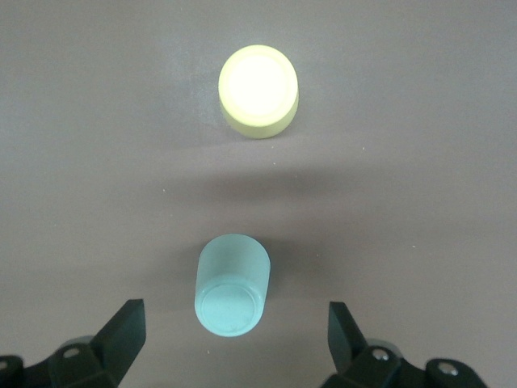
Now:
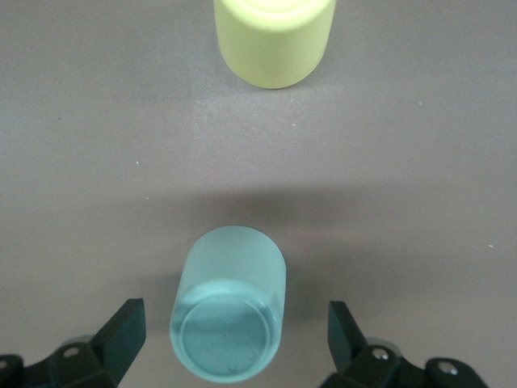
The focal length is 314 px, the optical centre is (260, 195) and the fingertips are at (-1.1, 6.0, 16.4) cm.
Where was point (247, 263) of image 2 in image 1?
[242, 262]
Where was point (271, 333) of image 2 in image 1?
[257, 306]
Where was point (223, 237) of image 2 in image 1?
[225, 243]
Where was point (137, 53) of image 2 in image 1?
[163, 114]
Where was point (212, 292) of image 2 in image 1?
[220, 282]
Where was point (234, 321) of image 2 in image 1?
[234, 300]
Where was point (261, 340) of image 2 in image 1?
[251, 310]
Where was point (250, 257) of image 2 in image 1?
[245, 258]
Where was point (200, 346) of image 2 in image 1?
[214, 315]
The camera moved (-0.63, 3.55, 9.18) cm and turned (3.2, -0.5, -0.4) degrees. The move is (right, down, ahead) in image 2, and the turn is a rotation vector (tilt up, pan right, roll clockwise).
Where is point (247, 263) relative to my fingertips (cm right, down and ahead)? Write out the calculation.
Same point in image 1: (242, 262)
Lens distortion: small, but the parallax is too slight for a reliable depth
Depth ~ 17.7 cm
Right of the camera = (x - centre x) * depth / focal length = (247 - 260) * 17.7 / 314 = -0.7 cm
Down from the camera = (y - centre y) * depth / focal length = (263 - 195) * 17.7 / 314 = 3.8 cm
Offset = (right, down, depth) - fingertips = (-0.7, 3.8, 17.7) - (-1.1, 6.0, 16.4) = (0.4, -2.2, 1.3) cm
Would the fingertips close on that exact spot? no
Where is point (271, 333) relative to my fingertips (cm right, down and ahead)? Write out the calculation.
Same point in image 1: (257, 306)
Lens distortion: small
Without the rotation = (257, 306) rotated by (-3.2, 0.5, 0.4) degrees = (259, 326)
Disparity in x = 259 - 271 = -12 px
Pixels from centre = 259 - 260 = -1 px
Depth = (focal length * move right - pixels from centre * move ahead) / disparity = (314 * (-0.63) - (-1) * 9.18) / (-12) = (-197.82 - (-9.18)) / (-12) = -188.64 / (-12) = 15.7 cm
Right of the camera = (x - centre x) * depth / focal length = (271 - 260) * 15.7 / 314 = 0.5 cm
Down from the camera = (y - centre y) * depth / focal length = (333 - 195) * 15.7 / 314 = 6.9 cm
Offset = (right, down, depth) - fingertips = (0.5, 6.9, 15.7) - (-1.1, 6.0, 16.4) = (1.6, 0.9, -0.7) cm
Would the fingertips close on that exact spot? yes
